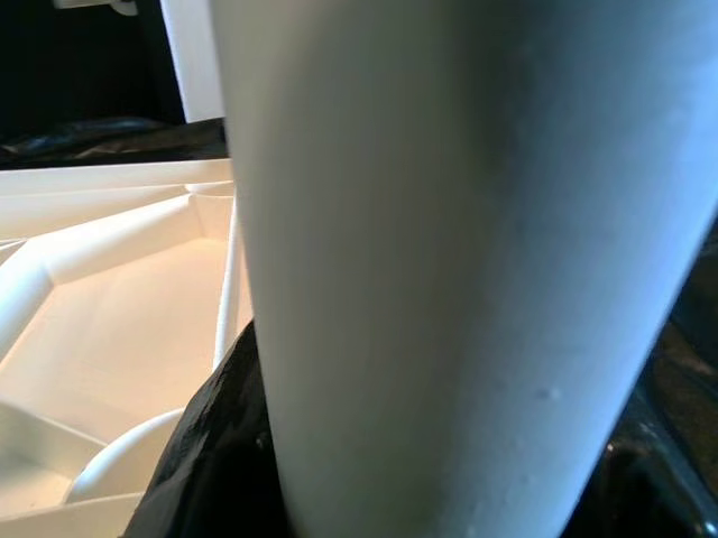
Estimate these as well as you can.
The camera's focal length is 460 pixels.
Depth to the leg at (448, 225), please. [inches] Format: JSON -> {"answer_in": 1.8}
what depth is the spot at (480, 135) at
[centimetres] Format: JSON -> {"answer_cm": 4.1}
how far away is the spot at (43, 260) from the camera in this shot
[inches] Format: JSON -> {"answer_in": 10.5}
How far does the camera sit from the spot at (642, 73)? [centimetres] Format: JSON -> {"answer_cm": 3.9}
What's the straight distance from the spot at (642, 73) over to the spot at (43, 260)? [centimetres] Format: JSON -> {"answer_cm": 31.3}
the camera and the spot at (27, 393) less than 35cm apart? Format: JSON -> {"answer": true}
